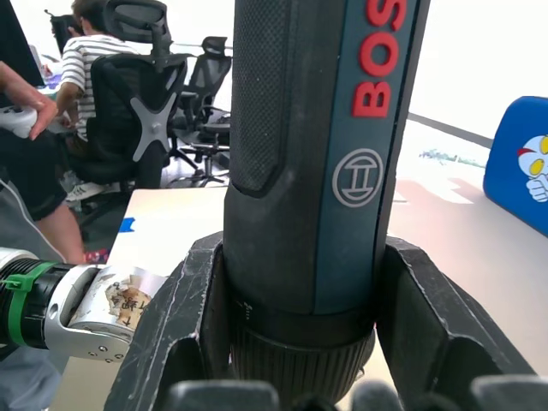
What's the z-distance of the spot at (366,239) from the camera?
Answer: 0.07 m.
Which is nearer to the camera, would you say: the spot at (177,286) or the spot at (531,101)?
Answer: The spot at (177,286).
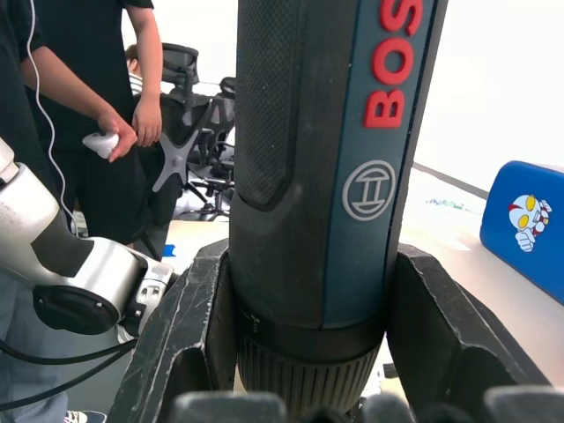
What's the z-distance of the spot at (331,261) from the camera?
Answer: 0.06 m.
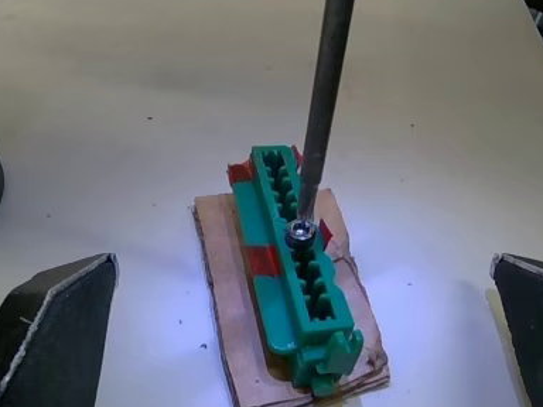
What's the z-distance of the spot at (127,376) from the camera?
Answer: 0.09 m.
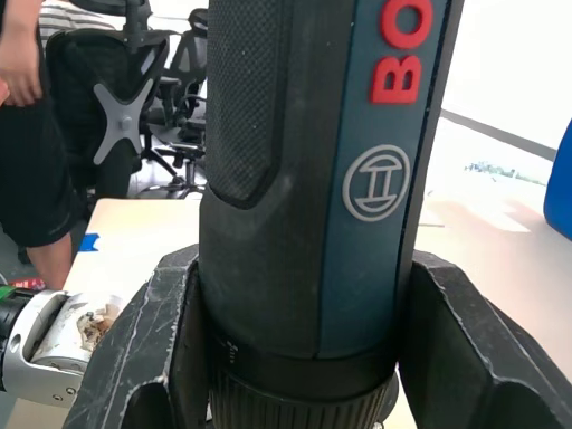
What's the z-distance of the spot at (412,268) from the camera?
Answer: 0.08 m.
